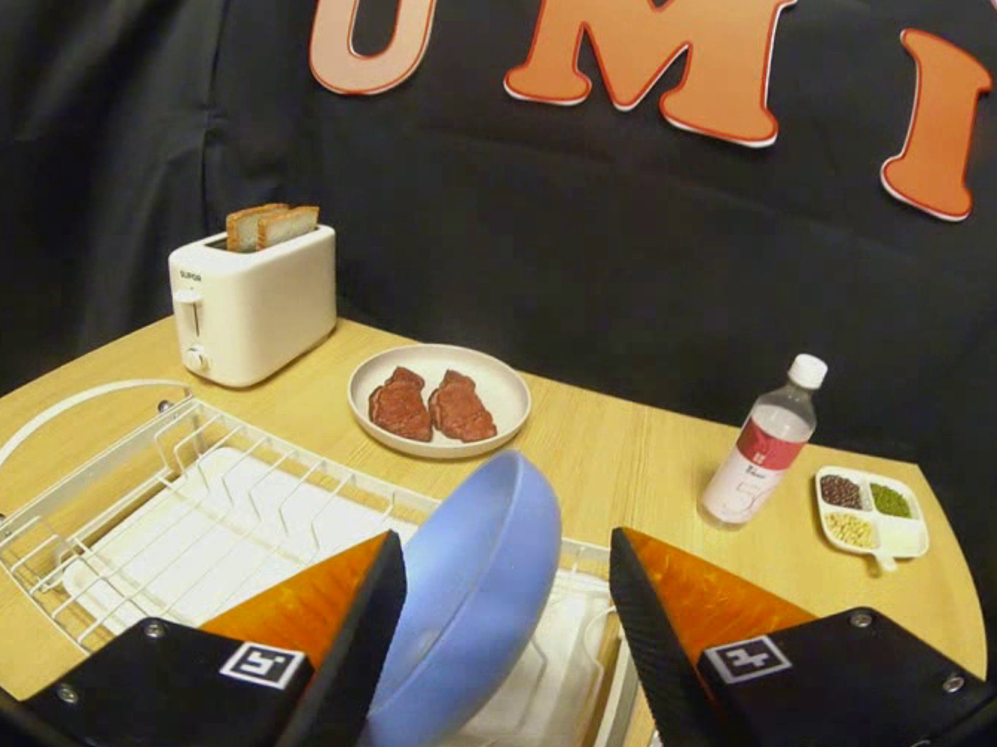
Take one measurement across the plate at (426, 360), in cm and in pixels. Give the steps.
Real size ≈ 18.8 cm
Opposite edges: (348, 397), (531, 407)
Size in the image = sqrt((531 - 348)^2 + (407 - 397)^2) = 183 px
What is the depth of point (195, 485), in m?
0.317
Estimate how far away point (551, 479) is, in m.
0.421
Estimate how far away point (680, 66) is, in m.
0.461
